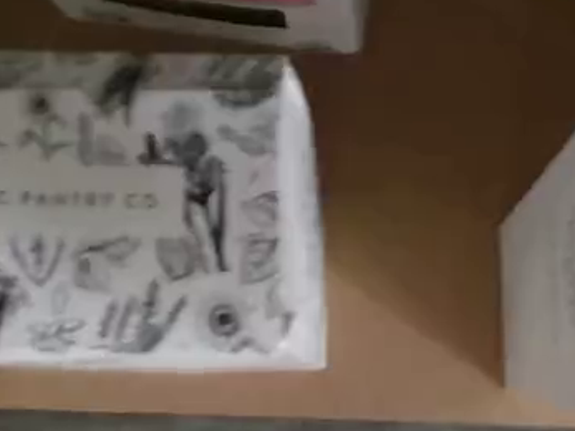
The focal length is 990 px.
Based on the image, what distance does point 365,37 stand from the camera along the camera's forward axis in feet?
1.325

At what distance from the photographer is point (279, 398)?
38.5cm

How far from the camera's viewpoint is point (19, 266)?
0.692 feet

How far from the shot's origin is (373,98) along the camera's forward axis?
39.9 cm

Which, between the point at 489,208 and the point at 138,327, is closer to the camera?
the point at 138,327

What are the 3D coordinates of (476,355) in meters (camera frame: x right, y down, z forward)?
(0.073, 0.054, 0.380)

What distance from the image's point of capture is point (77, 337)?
0.210 metres

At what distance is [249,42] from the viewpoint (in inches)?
15.88

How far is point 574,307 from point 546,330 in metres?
0.045

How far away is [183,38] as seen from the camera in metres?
0.413

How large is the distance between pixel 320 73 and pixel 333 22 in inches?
1.51

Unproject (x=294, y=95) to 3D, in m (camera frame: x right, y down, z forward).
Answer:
(0.002, -0.026, 0.221)

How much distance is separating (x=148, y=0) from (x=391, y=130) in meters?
0.104

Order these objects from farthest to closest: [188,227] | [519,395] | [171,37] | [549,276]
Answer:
[171,37], [519,395], [549,276], [188,227]

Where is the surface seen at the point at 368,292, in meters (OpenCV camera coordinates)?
(0.032, 0.030, 0.387)

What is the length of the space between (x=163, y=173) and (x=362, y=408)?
199 millimetres

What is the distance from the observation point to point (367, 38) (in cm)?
40.3

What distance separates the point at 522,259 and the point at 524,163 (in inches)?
3.34

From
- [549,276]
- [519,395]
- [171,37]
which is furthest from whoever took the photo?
[171,37]

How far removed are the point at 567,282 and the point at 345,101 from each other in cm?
18.4

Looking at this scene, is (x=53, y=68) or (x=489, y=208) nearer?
(x=53, y=68)

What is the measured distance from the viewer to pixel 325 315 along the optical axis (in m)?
0.383
